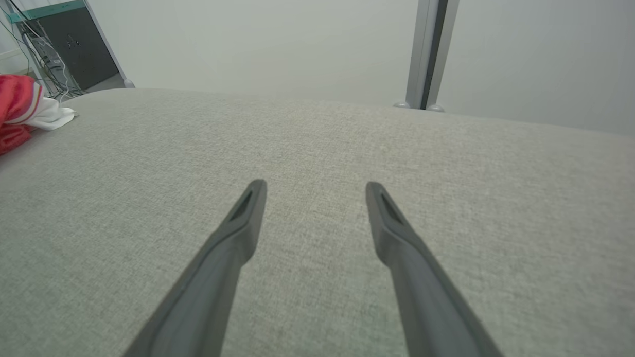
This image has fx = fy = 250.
Can you tell how far the spot at [350, 198] is from the camera in m? Roughly is fine. -> 0.16m
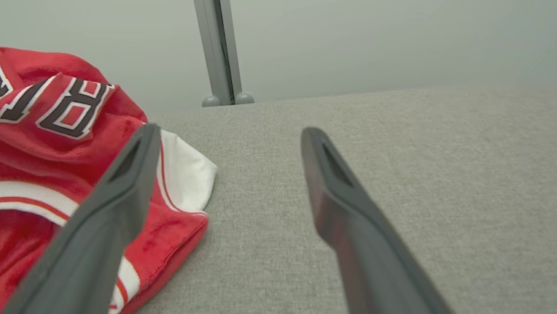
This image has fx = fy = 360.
Can you tell how far the spot at [56, 249] is from the camera in m? Roughly is fine. -> 0.06m
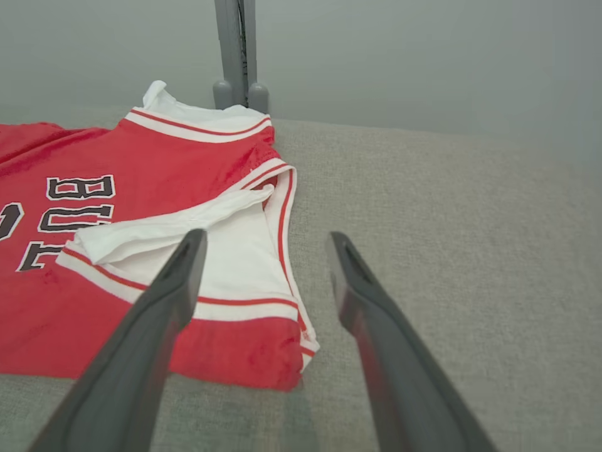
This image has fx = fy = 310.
Can you tell how far the spot at [522, 423] is from the camera in m? Roughly is fine. -> 0.18m
